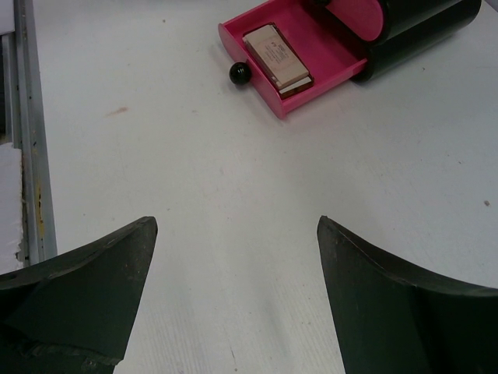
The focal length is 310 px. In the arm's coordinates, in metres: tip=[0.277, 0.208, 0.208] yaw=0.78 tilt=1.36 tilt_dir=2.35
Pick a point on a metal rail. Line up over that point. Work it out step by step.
Metal rail: pixel (28, 140)
Spot straight below the gripper: (247, 289)
Error right in the image ≈ -0.307 m
Error up in the image ≈ 0.198 m
Image right, in the arm's axes = (cos(yaw), sin(yaw)) = (cos(0.78), sin(0.78)) = (0.711, 0.703)
Image up, in the arm's axes = (-sin(yaw), cos(yaw)) = (-0.703, 0.711)
Move = error right × image right + error up × image up = -0.307 × (0.711, 0.703) + 0.198 × (-0.703, 0.711) = (-0.357, -0.075) m
Target = tip + move = (0.277, 0.208) + (-0.357, -0.075) = (-0.080, 0.133) m
Distance to move = √((-0.357)² + (-0.075)²) = 0.365 m
Lined up before moving (within 0.02 m)? 0.365 ≥ 0.02, so no
